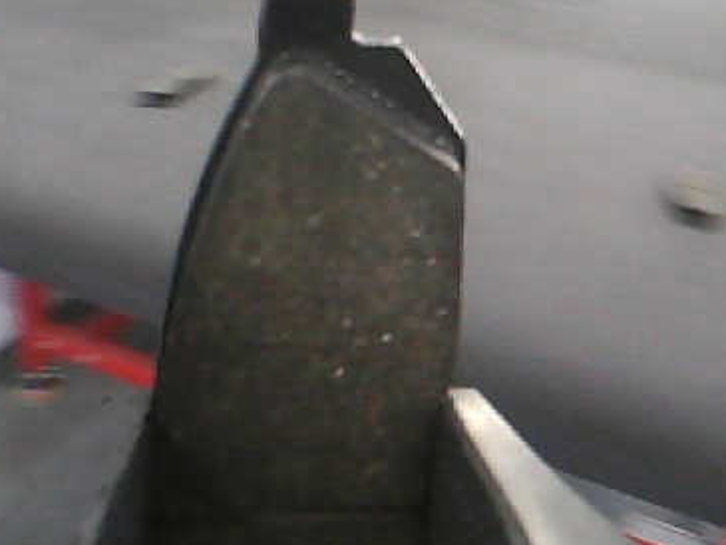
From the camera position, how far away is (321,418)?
0.118m

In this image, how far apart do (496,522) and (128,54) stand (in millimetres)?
1074

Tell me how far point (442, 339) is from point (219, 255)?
0.094 ft

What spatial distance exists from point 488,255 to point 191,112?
359mm

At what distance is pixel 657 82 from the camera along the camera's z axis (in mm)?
1201

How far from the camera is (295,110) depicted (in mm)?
116

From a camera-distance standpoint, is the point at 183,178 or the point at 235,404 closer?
the point at 235,404

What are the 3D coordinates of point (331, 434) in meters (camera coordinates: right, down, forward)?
(-0.004, 0.019, 0.119)

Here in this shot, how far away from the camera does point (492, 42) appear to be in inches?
50.27

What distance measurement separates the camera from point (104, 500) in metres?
0.094

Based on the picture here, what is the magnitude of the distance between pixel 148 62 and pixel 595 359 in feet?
2.066

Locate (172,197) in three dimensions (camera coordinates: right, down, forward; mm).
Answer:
(-160, -63, 812)

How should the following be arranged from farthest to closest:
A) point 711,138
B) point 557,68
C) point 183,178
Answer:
1. point 557,68
2. point 711,138
3. point 183,178

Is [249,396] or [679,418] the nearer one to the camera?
[249,396]

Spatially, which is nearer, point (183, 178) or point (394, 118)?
point (394, 118)

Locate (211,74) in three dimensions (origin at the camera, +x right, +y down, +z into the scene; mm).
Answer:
(-167, -219, 1065)

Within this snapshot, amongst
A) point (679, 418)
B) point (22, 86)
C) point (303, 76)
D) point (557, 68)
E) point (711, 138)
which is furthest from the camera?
point (557, 68)

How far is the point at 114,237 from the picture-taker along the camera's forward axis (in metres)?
0.770

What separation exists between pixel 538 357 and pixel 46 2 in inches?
33.62

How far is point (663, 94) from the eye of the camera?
1.166 meters

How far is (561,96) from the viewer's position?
44.15 inches

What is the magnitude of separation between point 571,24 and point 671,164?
47.7 centimetres

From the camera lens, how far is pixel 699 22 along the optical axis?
146.5cm
